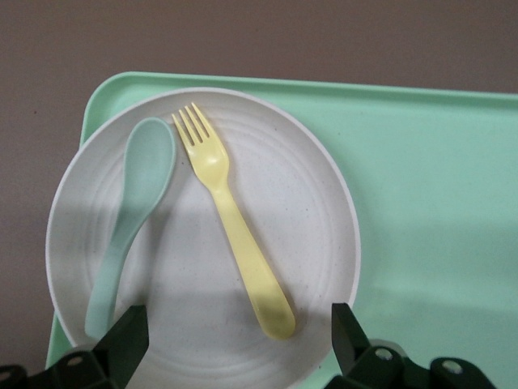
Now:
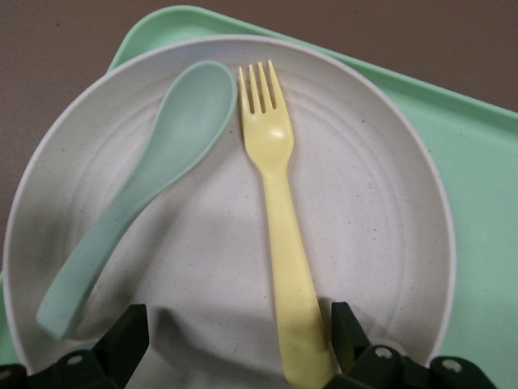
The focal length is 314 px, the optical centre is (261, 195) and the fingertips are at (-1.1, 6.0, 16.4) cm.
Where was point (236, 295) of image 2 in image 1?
[217, 283]
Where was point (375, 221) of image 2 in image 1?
[305, 203]
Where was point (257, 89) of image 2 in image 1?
[191, 125]
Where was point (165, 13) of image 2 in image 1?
[109, 83]
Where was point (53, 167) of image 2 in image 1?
[64, 227]
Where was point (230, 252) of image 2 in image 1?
[205, 254]
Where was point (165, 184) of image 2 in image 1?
[143, 219]
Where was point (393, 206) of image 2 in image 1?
[315, 188]
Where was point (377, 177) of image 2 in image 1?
[299, 169]
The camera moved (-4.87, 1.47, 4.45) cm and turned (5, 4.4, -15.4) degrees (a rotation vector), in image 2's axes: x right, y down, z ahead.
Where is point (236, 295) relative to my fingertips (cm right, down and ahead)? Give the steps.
Match in image 1: (217, 283)
Lens distortion: small
Without the rotation = (217, 283) rotated by (-5, -4.4, 15.4) degrees = (164, 296)
Parallax in x = 164 - 236 = -72 px
Pixels from centre = 164 - 261 = -97 px
Depth = (focal length × move right - pixels from centre × move ahead) / parallax = (314 × (-4.87) - (-97) × 4.45) / (-72) = (-1529.18 - (-431.65)) / (-72) = -1097.53 / (-72) = 15.2 cm
Right of the camera = (x - centre x) × depth / focal length = (236 - 261) × 15.2 / 314 = -1.2 cm
Down from the camera = (y - centre y) × depth / focal length = (295 - 195) × 15.2 / 314 = 4.8 cm
Offset = (right, down, depth) - fingertips = (-1.2, 4.8, 15.2) - (-1.1, 6.0, 16.4) = (-0.1, -1.2, -1.2) cm
Would the fingertips close on that exact spot? maybe
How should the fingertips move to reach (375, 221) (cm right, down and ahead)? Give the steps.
Match in image 1: (305, 203)
Lens distortion: small
Without the rotation = (305, 203) rotated by (-5, -4.4, 15.4) degrees = (274, 238)
Parallax in x = 274 - 375 = -101 px
Pixels from centre = 274 - 261 = 13 px
Depth = (focal length × move right - pixels from centre × move ahead) / parallax = (314 × (-4.87) - 13 × 4.45) / (-101) = (-1529.18 - 57.85) / (-101) = -1587.03 / (-101) = 15.7 cm
Right of the camera = (x - centre x) × depth / focal length = (375 - 261) × 15.7 / 314 = 5.7 cm
Down from the camera = (y - centre y) × depth / focal length = (221 - 195) × 15.7 / 314 = 1.3 cm
Offset = (right, down, depth) - fingertips = (5.7, 1.3, 15.7) - (-1.1, 6.0, 16.4) = (6.8, -4.7, -0.7) cm
Would the fingertips close on that exact spot? no
